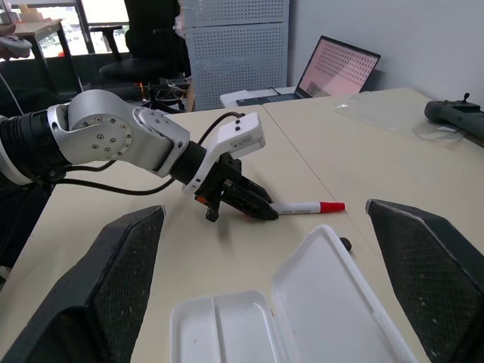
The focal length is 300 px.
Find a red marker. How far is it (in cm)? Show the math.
Position in the image: (313, 207)
Edges: (273, 208), (344, 207)
Size in pixels = √((344 − 273)² + (208 − 207)²) = 71 px
Physical size ≈ 9.2 cm
Distance from the camera = focal length × physical size ÷ size in pixels = 300 × 9.2 ÷ 71 = 38.9 cm
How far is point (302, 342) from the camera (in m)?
0.224
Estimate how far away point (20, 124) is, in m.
0.260
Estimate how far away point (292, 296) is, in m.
0.246
